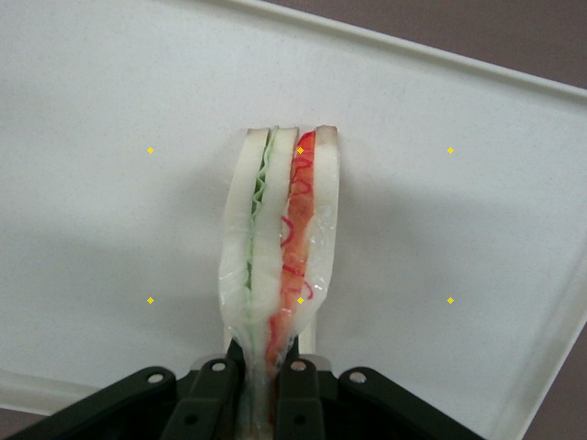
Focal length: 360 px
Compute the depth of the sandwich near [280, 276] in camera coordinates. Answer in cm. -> 12.9 cm.
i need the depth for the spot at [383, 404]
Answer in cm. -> 9.7 cm.
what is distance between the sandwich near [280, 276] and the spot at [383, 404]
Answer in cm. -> 5.3 cm.
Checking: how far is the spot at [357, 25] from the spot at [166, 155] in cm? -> 12.0 cm.
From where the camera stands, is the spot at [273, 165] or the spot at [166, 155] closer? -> The spot at [273, 165].
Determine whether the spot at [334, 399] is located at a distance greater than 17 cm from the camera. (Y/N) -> N.
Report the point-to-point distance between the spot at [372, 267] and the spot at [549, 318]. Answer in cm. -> 11.8 cm.
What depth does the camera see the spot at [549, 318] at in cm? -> 22.1 cm.
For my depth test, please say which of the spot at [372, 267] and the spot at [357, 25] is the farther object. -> The spot at [372, 267].
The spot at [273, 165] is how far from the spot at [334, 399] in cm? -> 9.7 cm.
